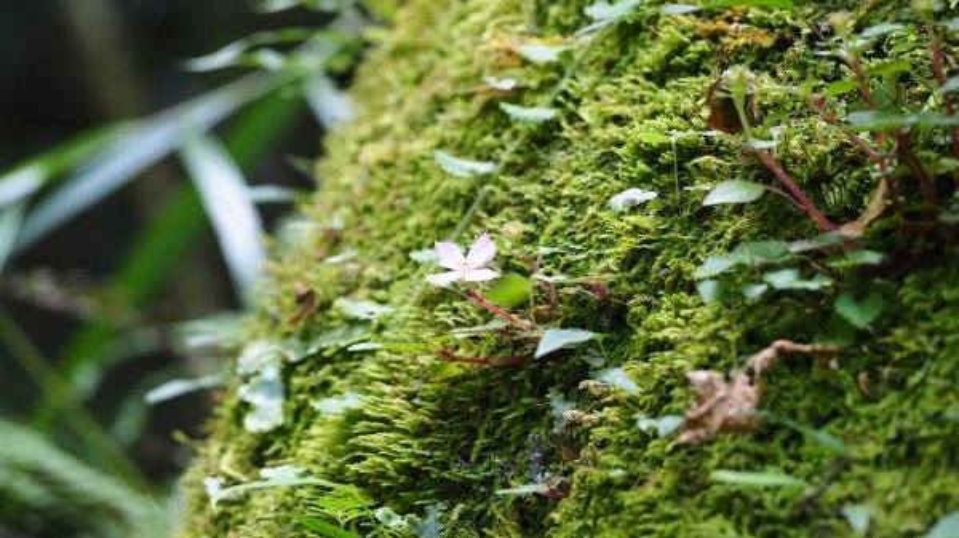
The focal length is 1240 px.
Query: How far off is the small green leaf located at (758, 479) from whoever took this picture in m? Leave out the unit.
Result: 0.289
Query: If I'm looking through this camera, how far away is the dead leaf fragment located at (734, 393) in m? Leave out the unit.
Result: 0.314
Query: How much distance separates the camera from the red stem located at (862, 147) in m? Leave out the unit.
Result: 0.330
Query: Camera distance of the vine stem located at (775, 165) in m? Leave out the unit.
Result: 0.341
